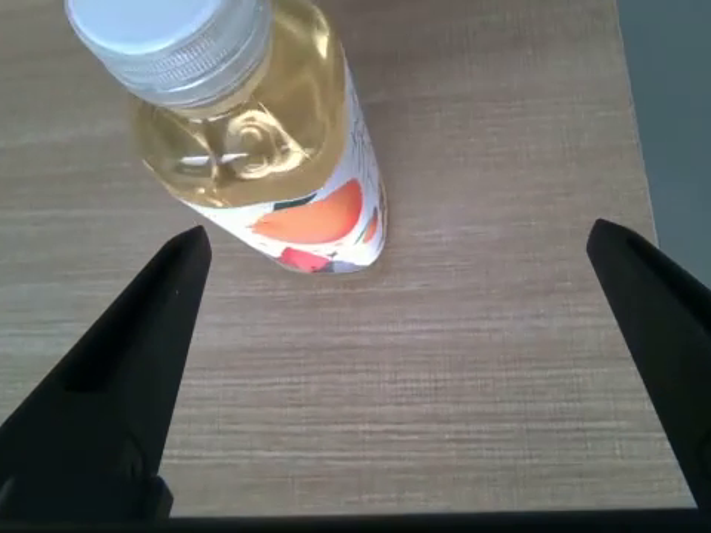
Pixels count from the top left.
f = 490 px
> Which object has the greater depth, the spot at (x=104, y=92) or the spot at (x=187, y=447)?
the spot at (x=104, y=92)
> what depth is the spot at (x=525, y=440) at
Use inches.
8.3 inches
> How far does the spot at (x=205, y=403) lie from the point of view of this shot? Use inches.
9.0 inches
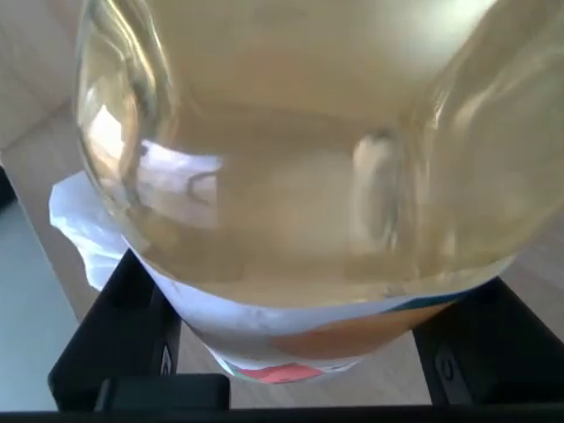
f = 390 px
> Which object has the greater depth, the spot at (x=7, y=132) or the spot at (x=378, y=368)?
the spot at (x=7, y=132)
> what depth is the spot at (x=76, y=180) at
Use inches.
17.5 inches
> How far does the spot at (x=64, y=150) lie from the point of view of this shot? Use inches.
24.2 inches
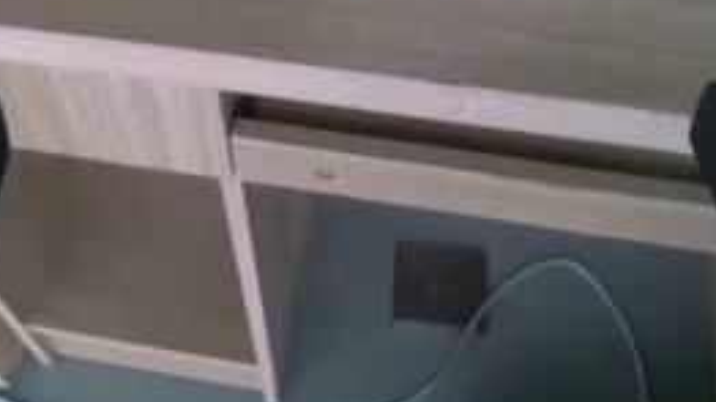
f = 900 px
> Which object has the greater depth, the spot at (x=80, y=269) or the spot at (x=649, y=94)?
the spot at (x=80, y=269)
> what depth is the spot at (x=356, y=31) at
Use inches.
15.3 inches
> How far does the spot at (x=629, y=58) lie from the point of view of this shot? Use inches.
15.3 inches
